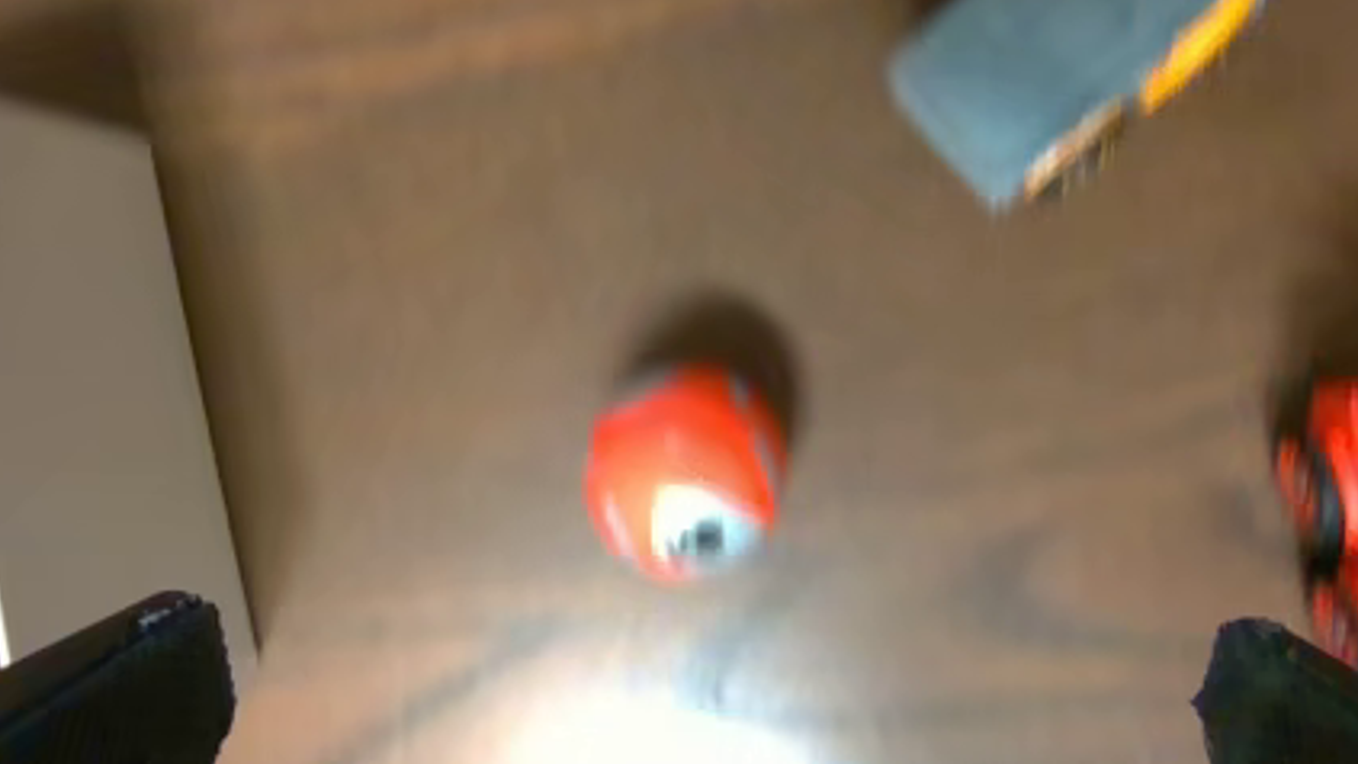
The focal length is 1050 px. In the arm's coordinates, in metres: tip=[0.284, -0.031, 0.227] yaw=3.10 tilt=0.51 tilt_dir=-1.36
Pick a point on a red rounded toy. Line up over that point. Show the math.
Red rounded toy: at (685, 451)
Where the gripper would land: (812, 462)
Error right in the picture ≈ -0.032 m
Error up in the picture ≈ 0.008 m
Picture right, in the arm's axes = (cos(yaw), sin(yaw)) = (cos(3.10), sin(3.10)) = (-0.999, 0.042)
Picture up, in the arm's axes = (-sin(yaw), cos(yaw)) = (-0.042, -0.999)
Move = error right × picture right + error up × picture up = -0.032 × (-0.999, 0.042) + 0.008 × (-0.042, -0.999) = (0.032, -0.009) m
New position = tip + move = (0.284, -0.031) + (0.032, -0.009) = (0.316, -0.040) m
Distance to move = √(0.032² + (-0.009)²) = 0.033 m
Lined up to begin with (within 0.02 m)? 0.033 ≥ 0.02, so no
